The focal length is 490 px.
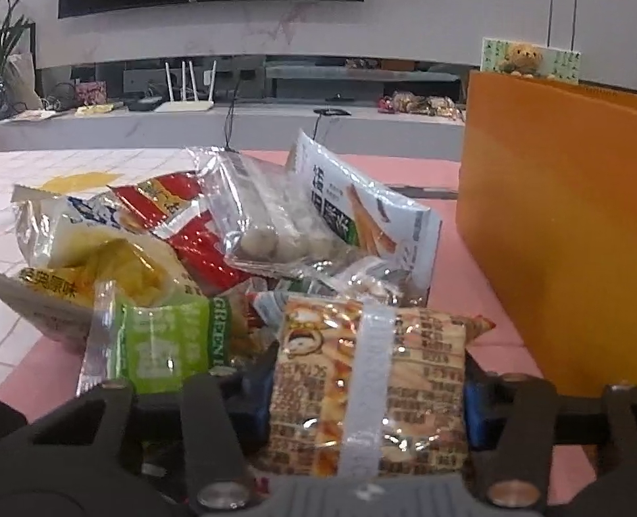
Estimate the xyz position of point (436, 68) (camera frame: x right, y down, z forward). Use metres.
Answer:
(0.420, -0.693, 1.663)

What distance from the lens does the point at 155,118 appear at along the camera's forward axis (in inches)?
61.41

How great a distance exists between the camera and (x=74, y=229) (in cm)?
19.7

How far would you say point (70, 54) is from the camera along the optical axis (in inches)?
69.18

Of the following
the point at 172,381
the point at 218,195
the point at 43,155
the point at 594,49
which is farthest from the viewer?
the point at 594,49

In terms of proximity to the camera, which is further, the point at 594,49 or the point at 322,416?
the point at 594,49

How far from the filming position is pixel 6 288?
17.1cm

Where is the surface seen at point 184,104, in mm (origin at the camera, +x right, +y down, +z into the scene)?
(-479, -533, 1632)

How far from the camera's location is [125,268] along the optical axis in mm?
202

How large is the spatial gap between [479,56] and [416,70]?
23.7 cm

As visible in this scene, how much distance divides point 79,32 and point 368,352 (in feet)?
6.944

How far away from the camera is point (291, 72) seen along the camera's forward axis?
5.657 ft

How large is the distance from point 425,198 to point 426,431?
0.336 m

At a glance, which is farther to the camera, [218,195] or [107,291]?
[218,195]

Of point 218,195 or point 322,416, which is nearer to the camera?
point 322,416

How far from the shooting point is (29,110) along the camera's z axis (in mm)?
1744

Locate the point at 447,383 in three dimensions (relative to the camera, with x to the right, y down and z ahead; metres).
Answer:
(0.027, 0.027, 0.101)

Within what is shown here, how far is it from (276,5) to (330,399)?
5.821ft

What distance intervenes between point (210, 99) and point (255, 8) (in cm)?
37.0

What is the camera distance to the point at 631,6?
1.424 meters

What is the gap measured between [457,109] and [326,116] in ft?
1.632

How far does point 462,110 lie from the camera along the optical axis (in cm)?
164.8

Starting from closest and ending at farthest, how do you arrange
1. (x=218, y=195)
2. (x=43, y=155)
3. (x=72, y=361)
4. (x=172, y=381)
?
(x=172, y=381) → (x=72, y=361) → (x=218, y=195) → (x=43, y=155)
